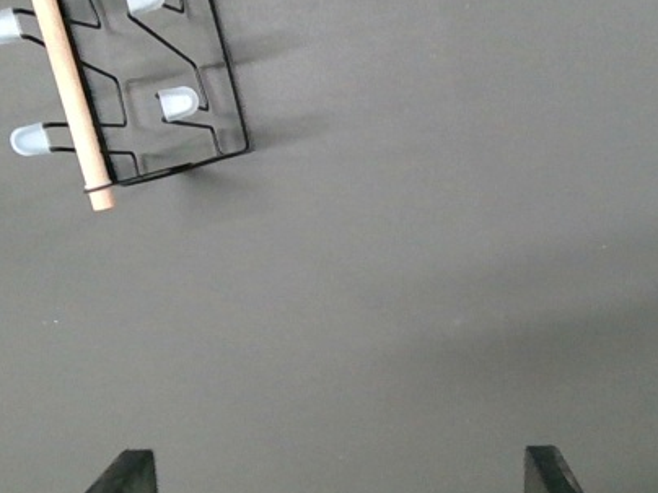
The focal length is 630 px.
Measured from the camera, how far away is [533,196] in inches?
22.55

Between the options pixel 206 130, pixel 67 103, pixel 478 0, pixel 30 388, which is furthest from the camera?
pixel 30 388

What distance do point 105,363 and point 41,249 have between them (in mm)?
125

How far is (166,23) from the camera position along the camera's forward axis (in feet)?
1.887

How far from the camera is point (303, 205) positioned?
1.945ft

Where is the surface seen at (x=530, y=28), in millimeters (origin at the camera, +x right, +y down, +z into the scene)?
(179, -194, 548)

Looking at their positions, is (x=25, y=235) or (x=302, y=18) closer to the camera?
(x=302, y=18)

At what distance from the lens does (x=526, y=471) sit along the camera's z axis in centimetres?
14.2

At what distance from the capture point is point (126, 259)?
0.616 m

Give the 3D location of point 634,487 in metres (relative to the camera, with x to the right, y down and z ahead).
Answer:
(0.310, 0.245, 0.612)

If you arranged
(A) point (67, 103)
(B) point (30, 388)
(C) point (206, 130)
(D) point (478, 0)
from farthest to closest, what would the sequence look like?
(B) point (30, 388) → (C) point (206, 130) → (D) point (478, 0) → (A) point (67, 103)

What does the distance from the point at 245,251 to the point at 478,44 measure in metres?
0.285

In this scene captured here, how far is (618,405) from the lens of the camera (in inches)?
23.61

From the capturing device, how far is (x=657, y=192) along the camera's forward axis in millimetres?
562

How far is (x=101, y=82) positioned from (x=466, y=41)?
1.085ft

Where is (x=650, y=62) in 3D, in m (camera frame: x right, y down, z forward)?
(0.289, -0.166, 0.543)

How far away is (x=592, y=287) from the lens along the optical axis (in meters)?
0.582

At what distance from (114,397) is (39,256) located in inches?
6.10

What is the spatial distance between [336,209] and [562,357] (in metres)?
0.262

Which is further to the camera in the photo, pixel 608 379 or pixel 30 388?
pixel 30 388

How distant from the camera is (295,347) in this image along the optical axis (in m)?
0.617

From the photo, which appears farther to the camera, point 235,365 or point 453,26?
point 235,365

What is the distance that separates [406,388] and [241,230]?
22.0cm
